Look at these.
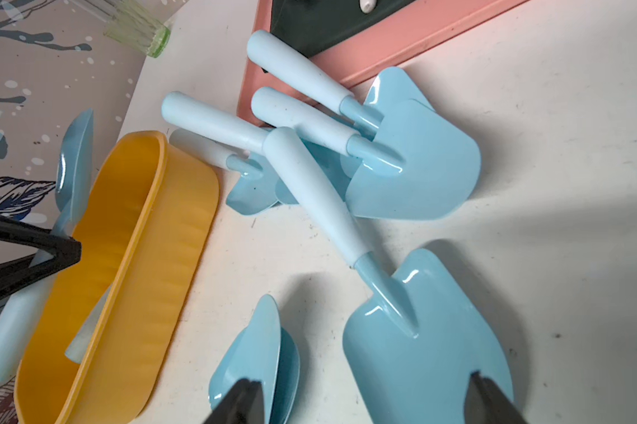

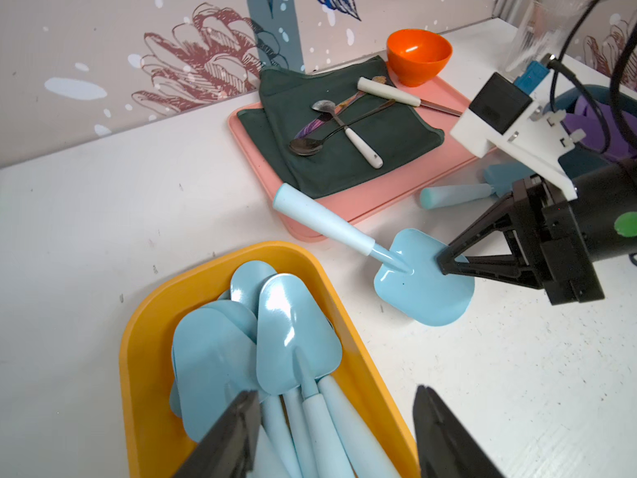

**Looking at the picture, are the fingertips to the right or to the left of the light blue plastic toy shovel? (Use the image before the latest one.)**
left

